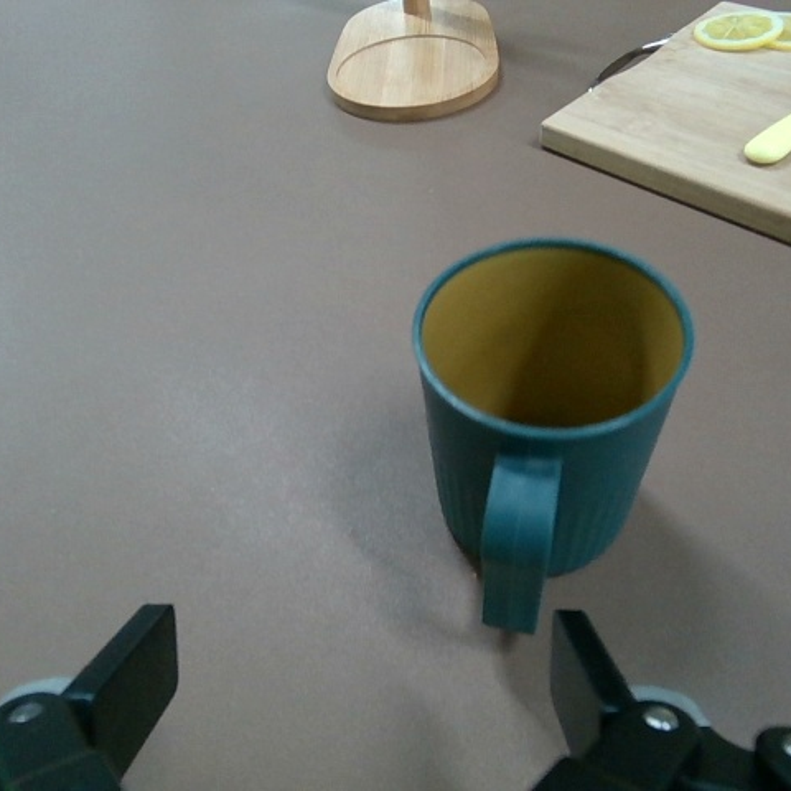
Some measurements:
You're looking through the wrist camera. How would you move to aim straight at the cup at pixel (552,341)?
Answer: right 2.7 inches, up 3.1 inches
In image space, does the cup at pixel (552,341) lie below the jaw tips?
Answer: no
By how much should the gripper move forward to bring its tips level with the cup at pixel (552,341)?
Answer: 3.6 inches
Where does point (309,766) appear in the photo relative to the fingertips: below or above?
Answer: below
